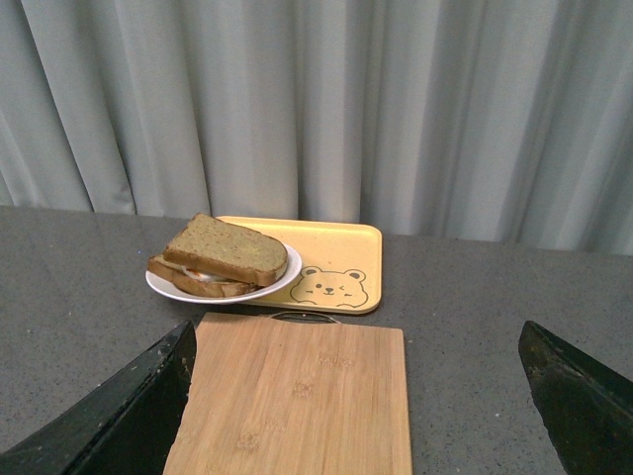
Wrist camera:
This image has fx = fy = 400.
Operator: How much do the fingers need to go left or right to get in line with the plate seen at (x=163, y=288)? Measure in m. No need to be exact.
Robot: left 0.20
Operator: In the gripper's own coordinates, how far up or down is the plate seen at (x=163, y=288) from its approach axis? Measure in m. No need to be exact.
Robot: down 0.22
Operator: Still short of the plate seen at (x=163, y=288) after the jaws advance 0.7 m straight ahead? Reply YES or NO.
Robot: NO
